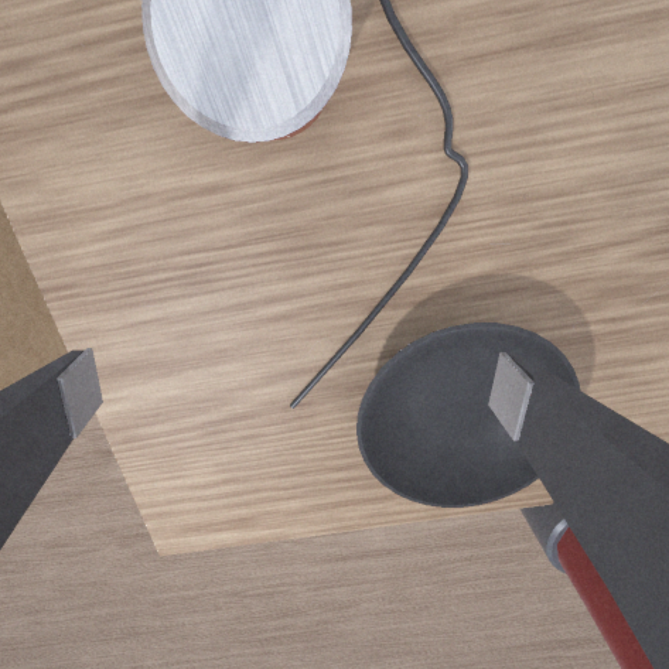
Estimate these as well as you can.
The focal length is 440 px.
Query: How far vertically does the bowl at (x=449, y=416) sit from the gripper's forward line, in the gripper's own frame? (in cm)
Result: 13.4 down
Query: To aim at the can at (x=249, y=55), where should the TCP go, across and up or down? (in cm)
Result: 1.5 to the left, then 8.4 up
Query: Is the gap between the fingertips and point (x=604, y=99) smaller than 55 cm?
Result: Yes.
Query: Tell me the up/down offset of point (x=195, y=522) relative to the end effector's line of sight in the wrist image. (in cm)
Result: 24.8 down
Query: how far left or right do the fingers have to go to be in line with the bowl at (x=449, y=416)
(in cm)
Result: 11.4 to the right
Query: what depth is the bowl at (x=449, y=416) at
(in cm)
Result: 33.3
